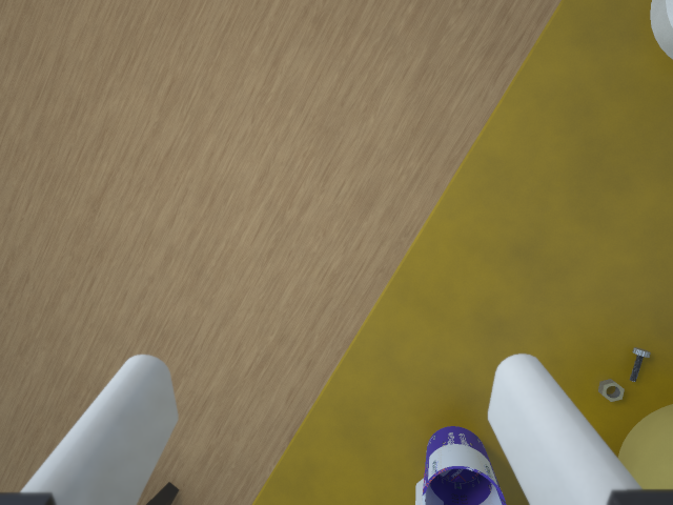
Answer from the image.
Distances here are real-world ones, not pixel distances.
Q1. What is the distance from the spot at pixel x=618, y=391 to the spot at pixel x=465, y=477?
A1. approximately 13.1 cm

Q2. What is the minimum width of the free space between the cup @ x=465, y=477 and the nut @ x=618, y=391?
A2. approximately 9.3 cm

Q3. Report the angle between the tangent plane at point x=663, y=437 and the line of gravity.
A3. approximately 11 degrees

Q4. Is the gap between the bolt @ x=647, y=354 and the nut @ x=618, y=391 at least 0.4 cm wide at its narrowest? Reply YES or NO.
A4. YES

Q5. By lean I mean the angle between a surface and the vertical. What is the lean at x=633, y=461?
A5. approximately 13 degrees

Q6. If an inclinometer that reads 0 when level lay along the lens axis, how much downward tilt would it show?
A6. approximately 76 degrees

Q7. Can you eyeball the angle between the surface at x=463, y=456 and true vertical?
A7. approximately 3 degrees

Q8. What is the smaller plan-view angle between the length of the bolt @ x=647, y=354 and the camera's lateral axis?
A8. approximately 77 degrees

